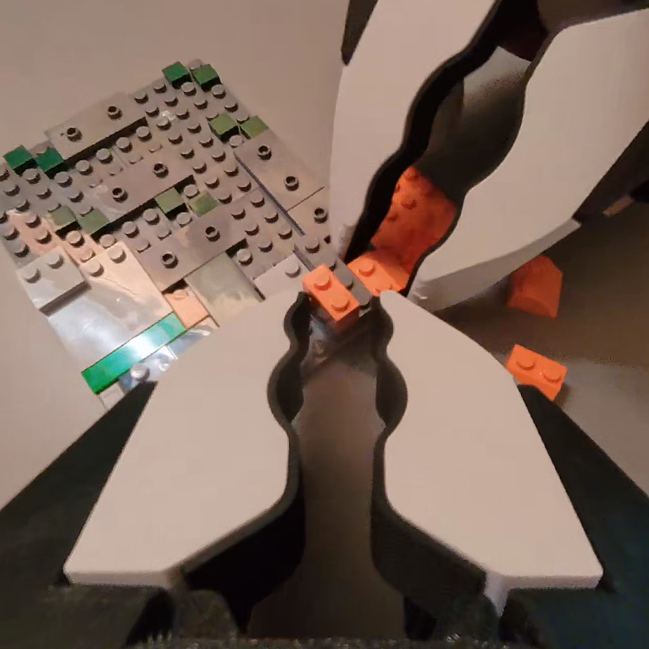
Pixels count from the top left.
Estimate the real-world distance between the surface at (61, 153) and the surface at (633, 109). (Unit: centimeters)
17.6 centimeters
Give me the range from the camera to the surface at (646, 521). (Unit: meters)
0.068 meters
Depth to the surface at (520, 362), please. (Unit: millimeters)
144 millimeters
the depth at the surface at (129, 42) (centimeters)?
21.3 centimeters
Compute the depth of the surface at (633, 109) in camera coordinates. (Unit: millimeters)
104 millimeters
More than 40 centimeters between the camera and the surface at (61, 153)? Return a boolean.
False
